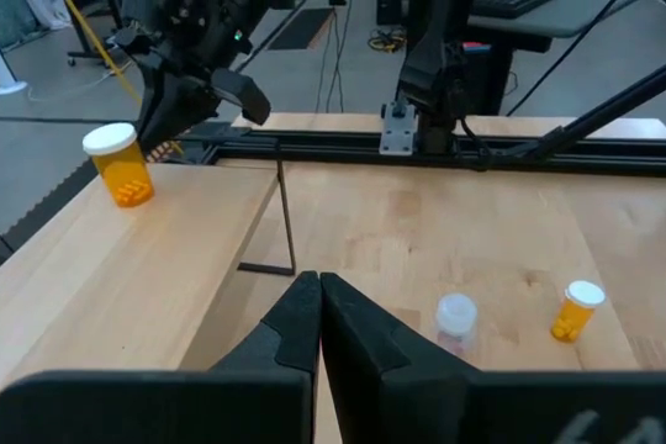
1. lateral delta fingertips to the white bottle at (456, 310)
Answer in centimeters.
I'd say 14.2 centimeters to the right.
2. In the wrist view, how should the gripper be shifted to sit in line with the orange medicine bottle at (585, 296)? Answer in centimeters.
Go 25.0 centimeters to the right and 11.9 centimeters down.
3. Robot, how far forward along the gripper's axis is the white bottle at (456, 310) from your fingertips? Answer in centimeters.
About 20.9 centimeters, forward only.
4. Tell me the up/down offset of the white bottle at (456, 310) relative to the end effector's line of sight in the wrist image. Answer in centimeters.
Target offset 13.4 centimeters down.
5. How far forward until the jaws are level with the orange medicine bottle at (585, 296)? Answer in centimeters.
That'd be 20.4 centimeters.
